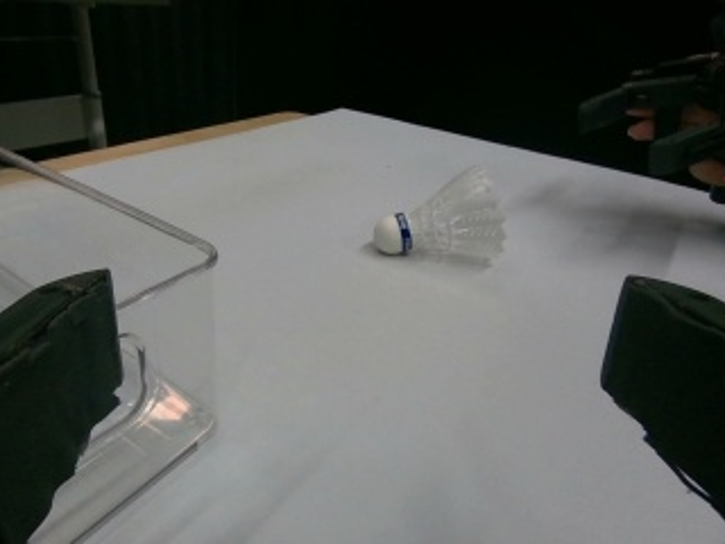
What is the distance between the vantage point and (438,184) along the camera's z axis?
48.2cm

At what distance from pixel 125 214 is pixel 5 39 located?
1.381m

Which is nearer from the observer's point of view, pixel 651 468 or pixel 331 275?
pixel 651 468

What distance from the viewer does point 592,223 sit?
443mm

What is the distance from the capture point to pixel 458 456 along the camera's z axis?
0.656ft

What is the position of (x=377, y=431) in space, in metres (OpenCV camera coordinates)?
(0.006, 0.066, 0.204)

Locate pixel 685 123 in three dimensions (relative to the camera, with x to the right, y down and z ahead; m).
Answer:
(0.254, -0.118, 0.413)

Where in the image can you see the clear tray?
[5,261]

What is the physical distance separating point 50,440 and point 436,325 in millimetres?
227

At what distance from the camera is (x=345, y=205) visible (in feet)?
1.354

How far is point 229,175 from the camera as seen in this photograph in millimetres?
439

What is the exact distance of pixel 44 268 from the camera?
0.230 m

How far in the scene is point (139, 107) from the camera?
4.506ft

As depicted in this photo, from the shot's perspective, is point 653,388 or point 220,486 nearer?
point 653,388

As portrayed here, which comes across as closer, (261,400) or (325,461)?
(325,461)

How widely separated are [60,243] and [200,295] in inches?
4.21

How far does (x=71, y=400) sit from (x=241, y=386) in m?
0.145

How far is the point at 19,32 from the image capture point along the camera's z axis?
115.9 centimetres
